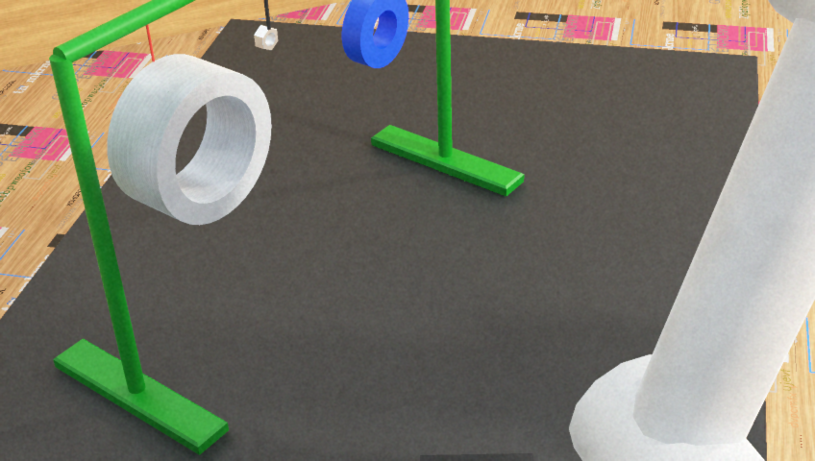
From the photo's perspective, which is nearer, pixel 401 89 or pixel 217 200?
pixel 217 200

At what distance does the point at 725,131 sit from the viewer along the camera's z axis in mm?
1177

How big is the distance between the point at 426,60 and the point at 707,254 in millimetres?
753

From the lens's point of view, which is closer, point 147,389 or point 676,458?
point 676,458

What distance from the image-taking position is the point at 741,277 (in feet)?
1.929

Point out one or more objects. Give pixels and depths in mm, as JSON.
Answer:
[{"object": "nut", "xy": [265, 37], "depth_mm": 872}]

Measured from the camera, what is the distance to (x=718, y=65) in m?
1.285

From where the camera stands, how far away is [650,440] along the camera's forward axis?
647 millimetres

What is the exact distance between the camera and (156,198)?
77.6cm

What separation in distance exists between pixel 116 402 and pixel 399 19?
0.377m

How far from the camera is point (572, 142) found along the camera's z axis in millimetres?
1169

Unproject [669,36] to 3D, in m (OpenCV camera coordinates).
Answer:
(0.636, -0.471, 2.878)

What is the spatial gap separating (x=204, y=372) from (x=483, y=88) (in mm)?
494

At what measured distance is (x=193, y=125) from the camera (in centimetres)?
122.2

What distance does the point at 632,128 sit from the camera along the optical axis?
118.7 centimetres

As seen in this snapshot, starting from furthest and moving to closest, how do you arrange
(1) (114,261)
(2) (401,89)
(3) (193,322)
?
(2) (401,89) → (3) (193,322) → (1) (114,261)

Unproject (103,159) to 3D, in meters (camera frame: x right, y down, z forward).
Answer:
(-0.646, -0.150, 2.514)

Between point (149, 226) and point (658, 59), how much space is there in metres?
0.588
